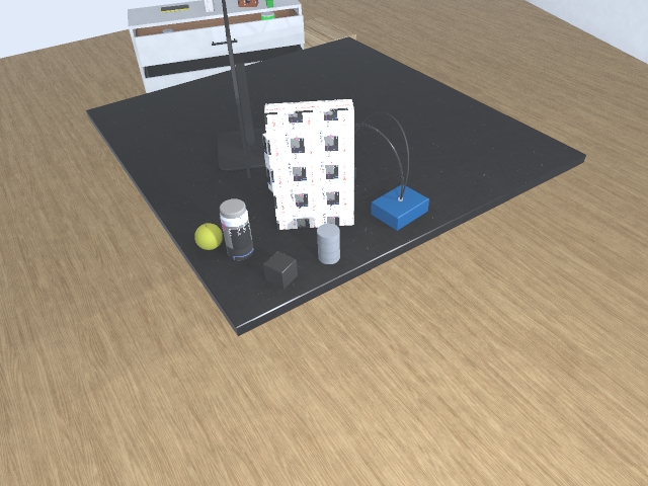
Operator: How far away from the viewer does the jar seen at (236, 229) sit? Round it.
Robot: 117 centimeters
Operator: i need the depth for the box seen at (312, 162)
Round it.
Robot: 119 centimeters
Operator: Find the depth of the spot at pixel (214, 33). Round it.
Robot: 267 centimeters
